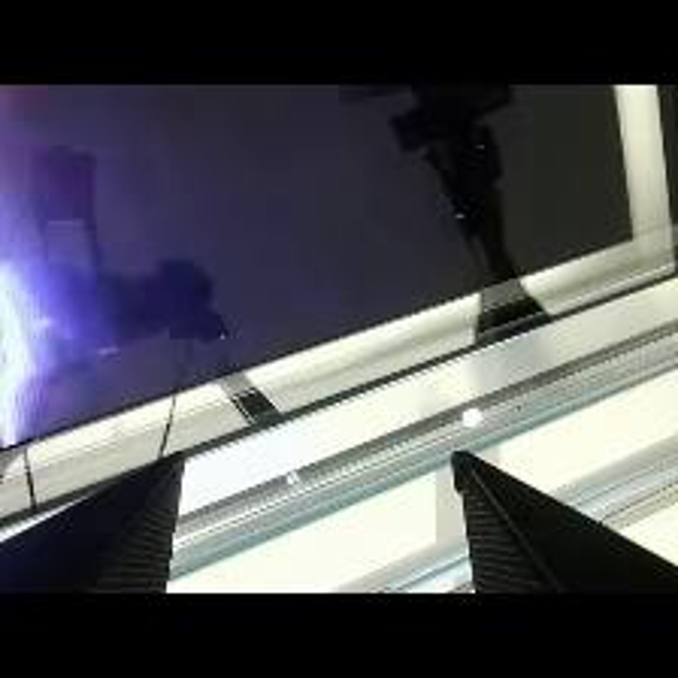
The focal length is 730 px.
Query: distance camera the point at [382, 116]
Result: 323 millimeters.
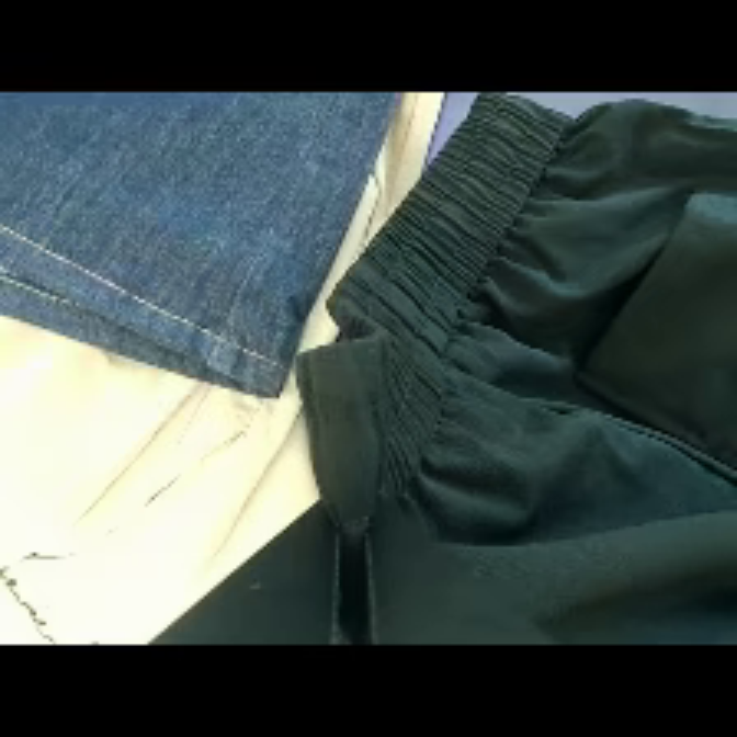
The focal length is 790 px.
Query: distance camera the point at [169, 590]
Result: 363 millimeters.
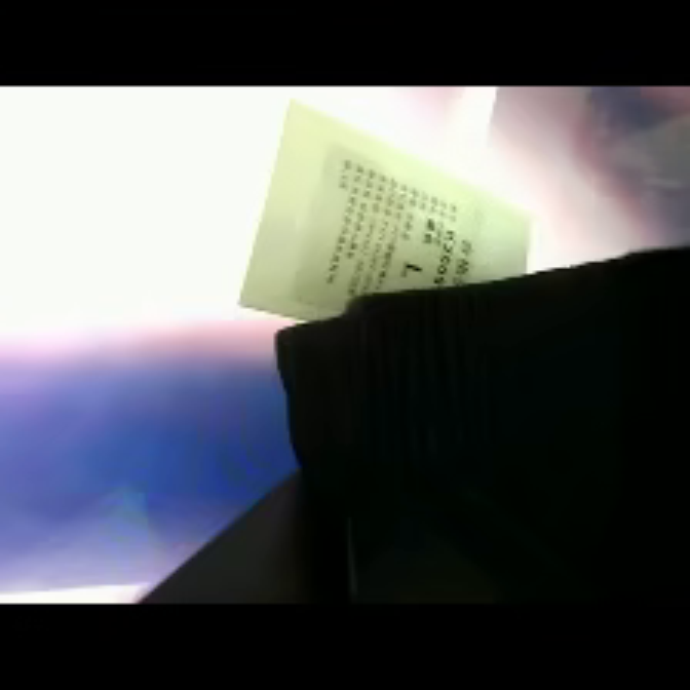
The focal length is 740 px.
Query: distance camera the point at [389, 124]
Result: 195 millimeters.
